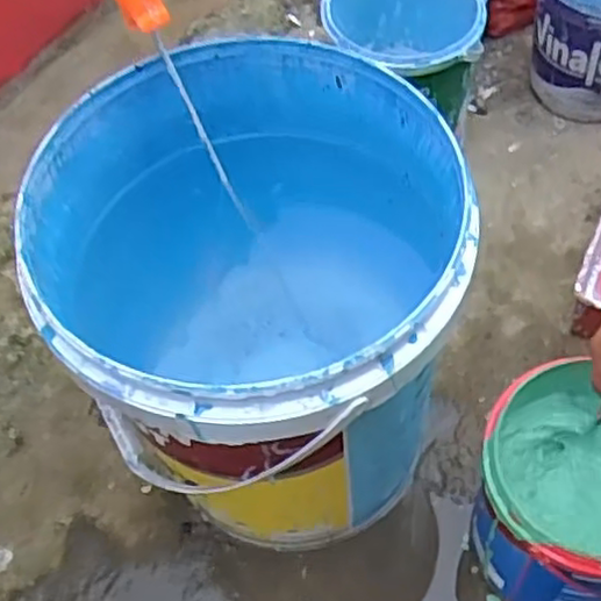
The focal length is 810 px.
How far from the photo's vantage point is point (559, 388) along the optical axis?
2.320ft

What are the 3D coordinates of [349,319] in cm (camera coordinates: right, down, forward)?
(5.0, 2.0, 79.8)

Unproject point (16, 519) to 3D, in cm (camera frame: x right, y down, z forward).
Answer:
(-28.5, 22.3, 82.9)

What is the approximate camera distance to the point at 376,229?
0.76 m

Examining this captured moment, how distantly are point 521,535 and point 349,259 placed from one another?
310mm

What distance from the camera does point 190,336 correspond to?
30.83 inches

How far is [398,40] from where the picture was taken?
43.28 inches

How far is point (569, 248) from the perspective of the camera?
973mm

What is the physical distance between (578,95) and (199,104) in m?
0.59

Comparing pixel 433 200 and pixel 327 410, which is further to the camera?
pixel 433 200

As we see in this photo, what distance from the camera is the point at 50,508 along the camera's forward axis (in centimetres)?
83.0

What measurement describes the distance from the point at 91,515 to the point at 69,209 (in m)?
0.35

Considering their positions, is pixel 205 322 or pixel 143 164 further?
pixel 205 322

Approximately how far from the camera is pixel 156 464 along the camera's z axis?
654 millimetres

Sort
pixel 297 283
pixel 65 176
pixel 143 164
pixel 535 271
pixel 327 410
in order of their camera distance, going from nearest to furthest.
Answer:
pixel 327 410 < pixel 65 176 < pixel 143 164 < pixel 297 283 < pixel 535 271

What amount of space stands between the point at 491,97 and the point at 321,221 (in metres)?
0.55

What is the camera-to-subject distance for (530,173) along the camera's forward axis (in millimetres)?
1053

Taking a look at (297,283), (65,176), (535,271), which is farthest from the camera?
(535,271)

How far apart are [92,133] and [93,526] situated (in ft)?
1.31

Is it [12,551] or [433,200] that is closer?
[433,200]

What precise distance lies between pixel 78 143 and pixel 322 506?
38.7cm

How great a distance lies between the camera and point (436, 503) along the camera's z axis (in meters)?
0.82

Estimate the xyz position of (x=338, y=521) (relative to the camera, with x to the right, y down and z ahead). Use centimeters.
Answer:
(3.8, 21.7, 77.3)
